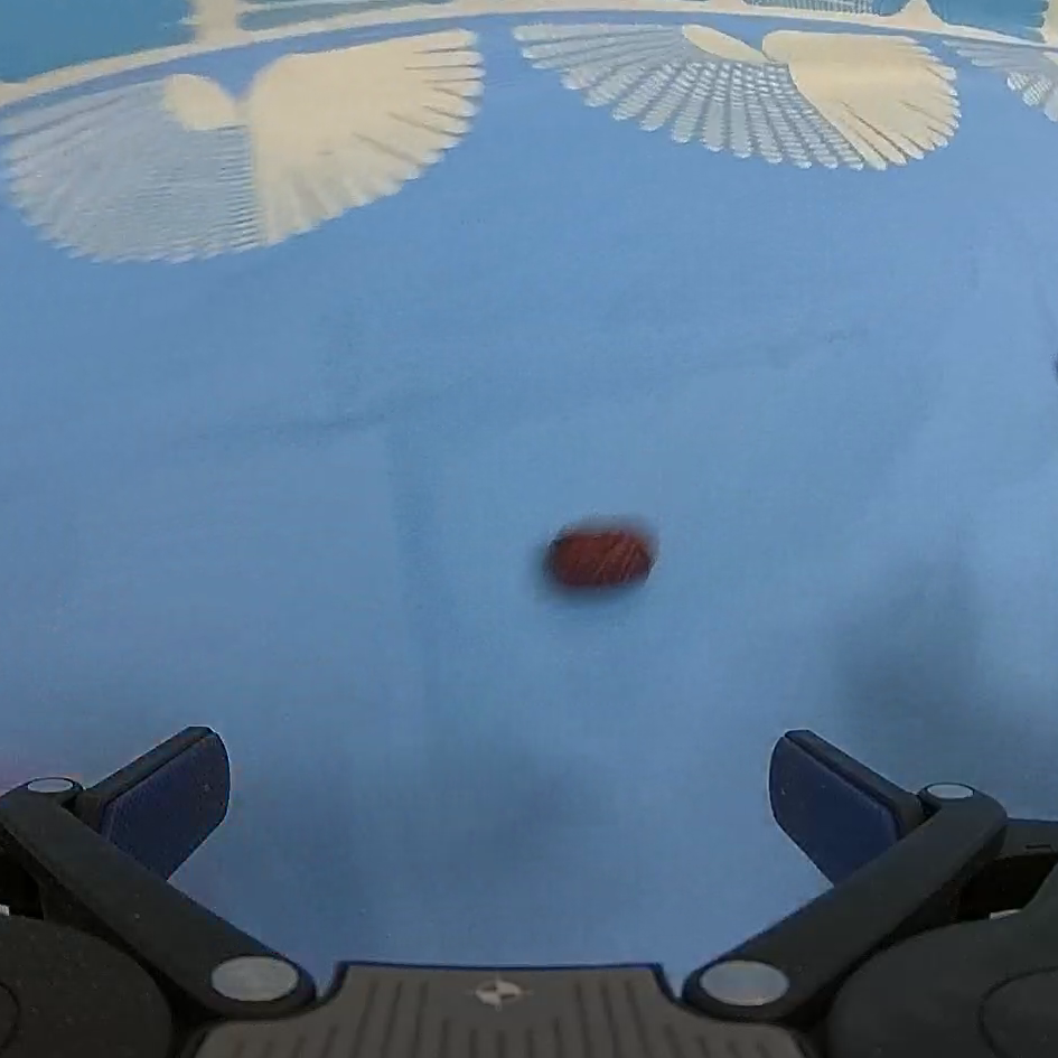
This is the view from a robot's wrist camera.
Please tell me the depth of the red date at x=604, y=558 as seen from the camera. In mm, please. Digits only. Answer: 254
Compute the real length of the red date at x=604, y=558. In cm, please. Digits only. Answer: 3.6
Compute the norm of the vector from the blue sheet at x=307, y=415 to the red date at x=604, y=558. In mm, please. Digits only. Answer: 125
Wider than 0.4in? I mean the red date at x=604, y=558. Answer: Yep
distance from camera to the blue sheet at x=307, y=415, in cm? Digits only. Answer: 30.1
